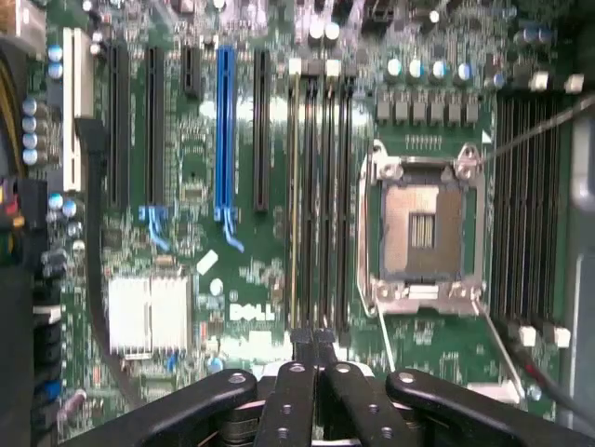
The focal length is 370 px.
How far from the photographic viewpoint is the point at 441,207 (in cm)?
21.6

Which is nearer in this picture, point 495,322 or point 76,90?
point 76,90

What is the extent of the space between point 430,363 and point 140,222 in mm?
193

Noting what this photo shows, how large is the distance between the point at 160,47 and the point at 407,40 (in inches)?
5.67

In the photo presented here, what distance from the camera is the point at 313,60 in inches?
8.31

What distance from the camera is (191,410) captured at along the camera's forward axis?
85mm

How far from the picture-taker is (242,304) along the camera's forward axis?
21.7cm

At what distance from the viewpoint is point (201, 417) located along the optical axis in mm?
87

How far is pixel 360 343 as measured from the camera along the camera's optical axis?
0.721 ft

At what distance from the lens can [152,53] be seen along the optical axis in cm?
20.3

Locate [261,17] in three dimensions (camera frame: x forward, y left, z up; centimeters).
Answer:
(21.1, 2.0, 12.3)

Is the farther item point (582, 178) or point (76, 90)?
point (582, 178)

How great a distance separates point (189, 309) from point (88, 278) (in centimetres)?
5.9

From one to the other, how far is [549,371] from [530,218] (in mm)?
96

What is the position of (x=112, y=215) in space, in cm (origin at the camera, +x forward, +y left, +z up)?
(21.2, 10.7, 0.7)

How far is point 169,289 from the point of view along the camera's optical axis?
0.21 m

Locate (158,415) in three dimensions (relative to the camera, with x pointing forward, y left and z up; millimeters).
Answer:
(82, 31, -42)

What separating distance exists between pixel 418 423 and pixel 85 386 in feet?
0.66

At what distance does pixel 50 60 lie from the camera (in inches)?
8.02

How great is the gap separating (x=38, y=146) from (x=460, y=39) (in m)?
0.25
